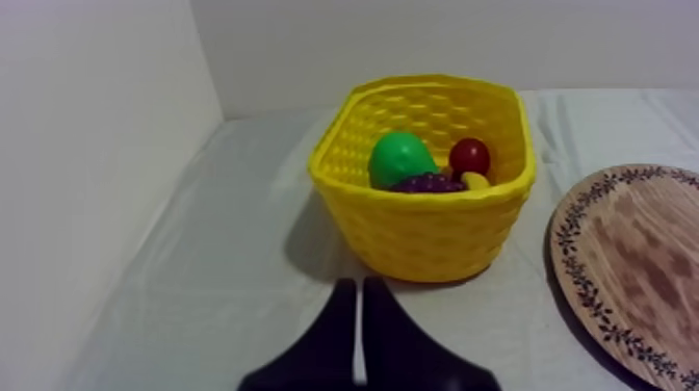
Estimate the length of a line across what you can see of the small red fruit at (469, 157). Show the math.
Actual span: about 4.8 cm
Endpoints: (449, 162), (489, 153)
Span in pixels = sqrt((489 - 449)^2 + (162 - 153)^2) = 41 px
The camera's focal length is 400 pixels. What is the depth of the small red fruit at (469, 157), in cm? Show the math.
Depth = focal length * actual span / span in pixels = 400 * 4.8 / 41 = 46.8 cm
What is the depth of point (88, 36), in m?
0.372
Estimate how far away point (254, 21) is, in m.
0.617
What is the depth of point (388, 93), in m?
0.468
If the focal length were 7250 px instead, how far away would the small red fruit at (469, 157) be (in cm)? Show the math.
Depth = focal length * actual span / span in pixels = 7250 * 4.8 / 41 = 848.8 cm
